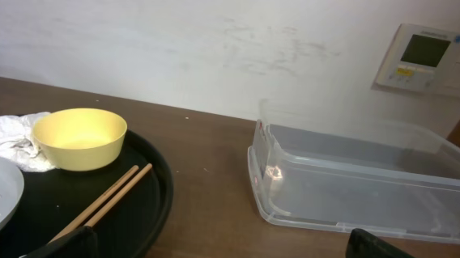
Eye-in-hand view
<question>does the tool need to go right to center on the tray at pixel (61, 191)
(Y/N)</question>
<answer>N</answer>
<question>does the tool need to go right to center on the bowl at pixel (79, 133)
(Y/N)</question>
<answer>N</answer>
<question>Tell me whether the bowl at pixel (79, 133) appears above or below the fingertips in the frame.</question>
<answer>Above</answer>
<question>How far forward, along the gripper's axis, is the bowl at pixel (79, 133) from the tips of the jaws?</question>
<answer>Roughly 30.7 cm</answer>
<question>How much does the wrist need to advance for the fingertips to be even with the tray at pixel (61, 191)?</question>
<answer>Roughly 19.7 cm</answer>
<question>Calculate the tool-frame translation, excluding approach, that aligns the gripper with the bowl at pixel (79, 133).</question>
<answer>Left: 22.2 cm; down: 8.4 cm</answer>
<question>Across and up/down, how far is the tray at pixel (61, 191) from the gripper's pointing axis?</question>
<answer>Left: 19.7 cm; down: 11.6 cm</answer>
